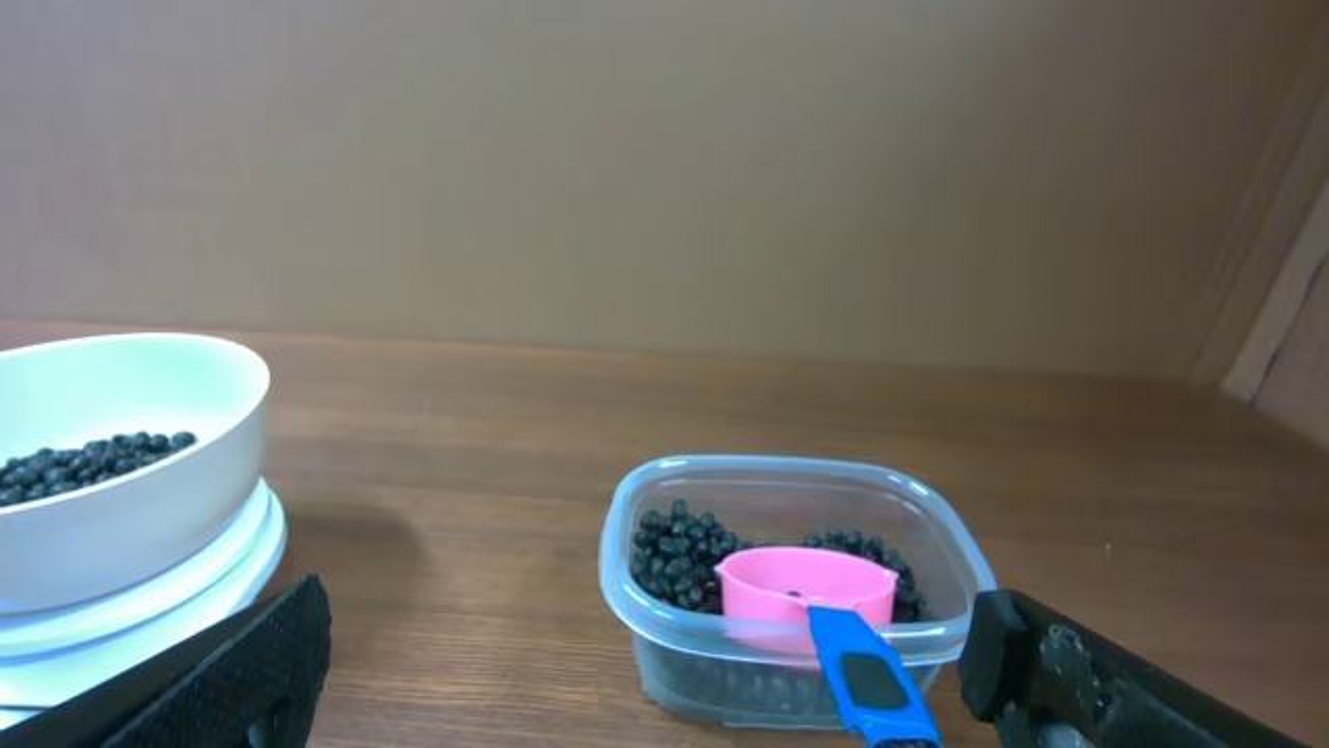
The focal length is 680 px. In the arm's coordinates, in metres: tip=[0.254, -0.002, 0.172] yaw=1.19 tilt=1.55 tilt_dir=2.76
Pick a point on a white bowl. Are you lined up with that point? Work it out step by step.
White bowl: pixel (158, 383)
Spot straight below the gripper: below the image
Error right in the image ≈ -0.271 m
Error up in the image ≈ 0.255 m
Image right, in the arm's axes = (cos(yaw), sin(yaw)) = (cos(1.19), sin(1.19)) = (0.372, 0.928)
Image up, in the arm's axes = (-sin(yaw), cos(yaw)) = (-0.928, 0.372)
Move = error right × image right + error up × image up = -0.271 × (0.372, 0.928) + 0.255 × (-0.928, 0.372) = (-0.337, -0.157) m
Target = tip + move = (0.254, -0.002) + (-0.337, -0.157) = (-0.083, -0.159) m
Distance to move = √((-0.337)² + (-0.157)²) = 0.372 m
Lined up (within 0.02 m)? 0.372 ≥ 0.02, so no
